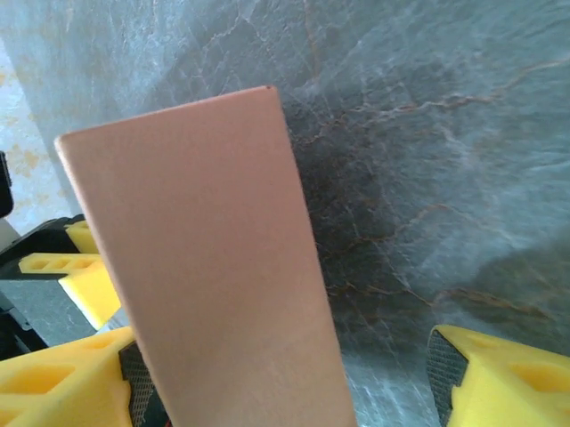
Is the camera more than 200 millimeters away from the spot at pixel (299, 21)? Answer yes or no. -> no
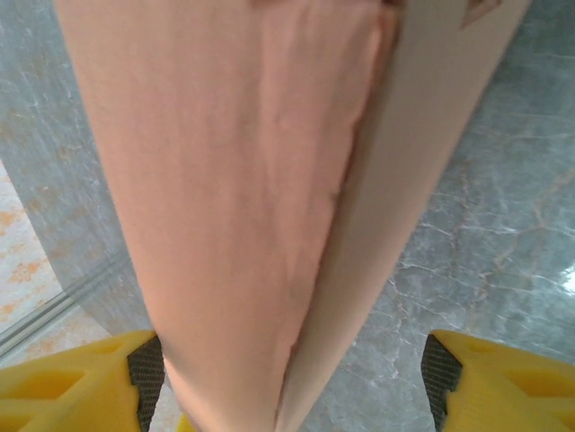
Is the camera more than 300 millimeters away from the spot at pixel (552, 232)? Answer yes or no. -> no
